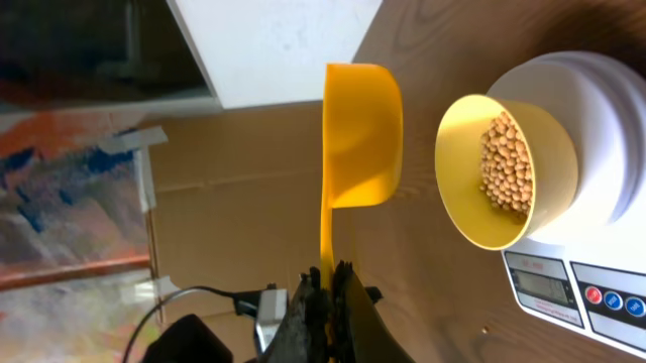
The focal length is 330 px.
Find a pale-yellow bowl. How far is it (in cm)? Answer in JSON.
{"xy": [490, 228], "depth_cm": 27.2}
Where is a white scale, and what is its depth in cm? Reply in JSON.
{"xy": [575, 266], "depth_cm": 24.7}
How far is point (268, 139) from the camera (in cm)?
102.2
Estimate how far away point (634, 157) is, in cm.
18.9
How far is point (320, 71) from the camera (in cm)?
84.6
